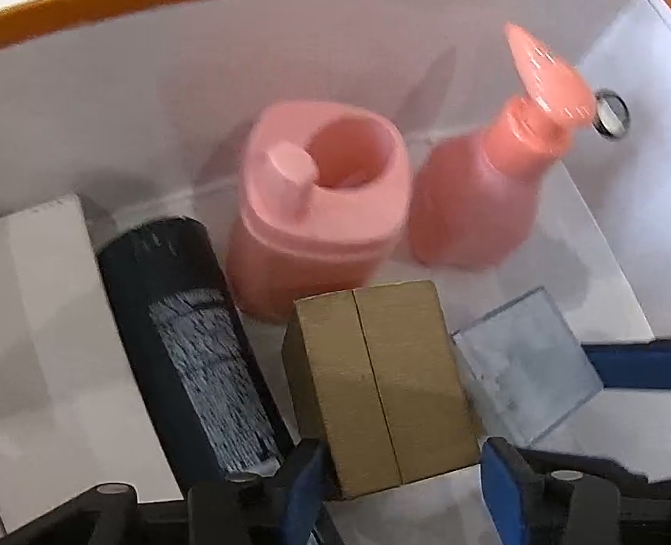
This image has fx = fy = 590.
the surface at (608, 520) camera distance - 7.8 cm.
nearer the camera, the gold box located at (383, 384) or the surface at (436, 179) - The gold box located at (383, 384).
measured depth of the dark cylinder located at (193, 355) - 18.2 cm.
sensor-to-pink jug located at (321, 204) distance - 17.1 cm.
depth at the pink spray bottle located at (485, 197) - 21.1 cm.
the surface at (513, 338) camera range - 19.4 cm.
